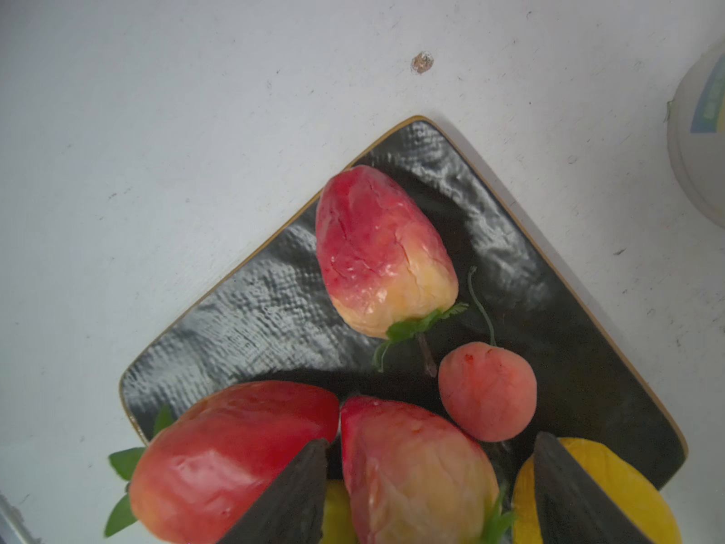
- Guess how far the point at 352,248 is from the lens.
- 12.0 cm.
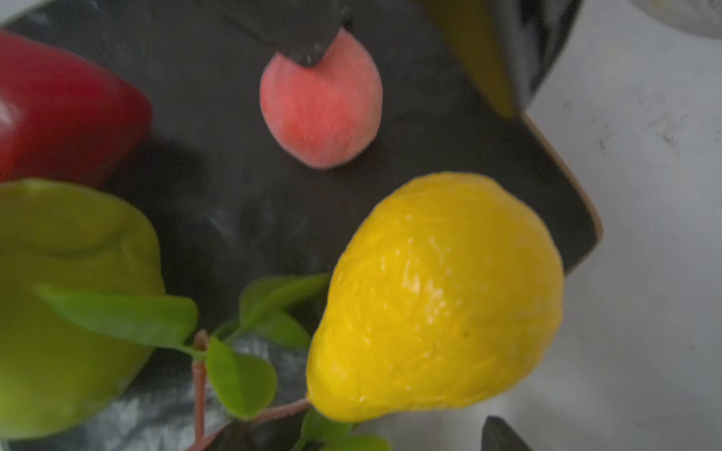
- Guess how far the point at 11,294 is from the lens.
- 6.3 cm.
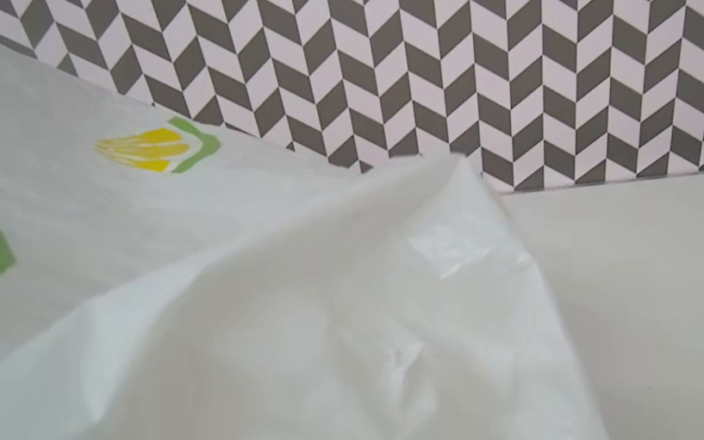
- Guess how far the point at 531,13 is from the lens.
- 39.1 cm.
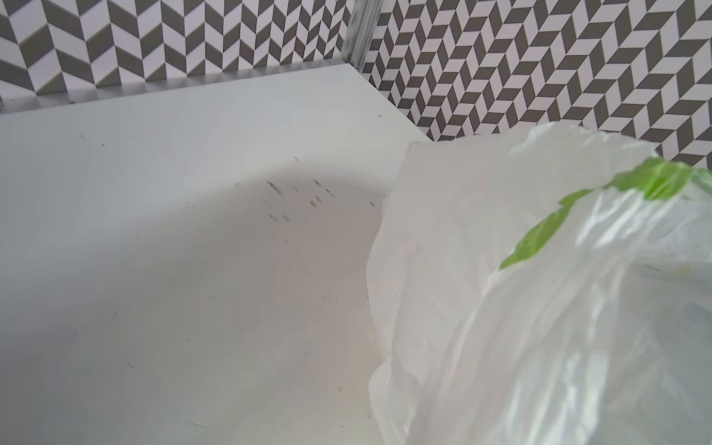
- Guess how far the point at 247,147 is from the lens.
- 43.0 cm.
